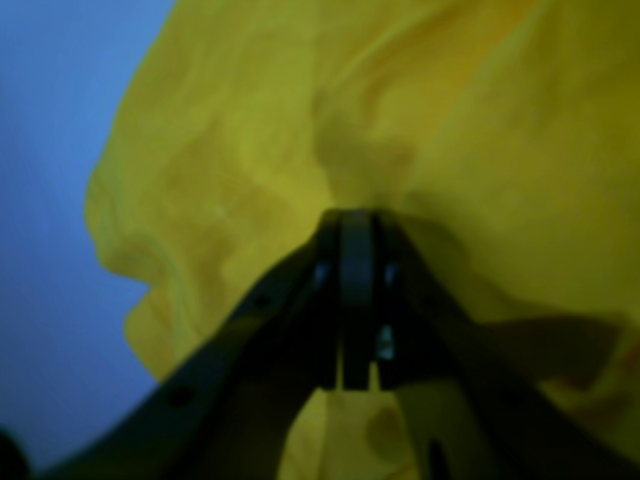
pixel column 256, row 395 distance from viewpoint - 0.076 meters.
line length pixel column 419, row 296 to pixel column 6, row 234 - 0.238 meters.
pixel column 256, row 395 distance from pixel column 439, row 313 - 0.037 meters.
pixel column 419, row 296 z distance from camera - 0.085 meters.
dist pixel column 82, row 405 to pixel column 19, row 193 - 0.113 meters.
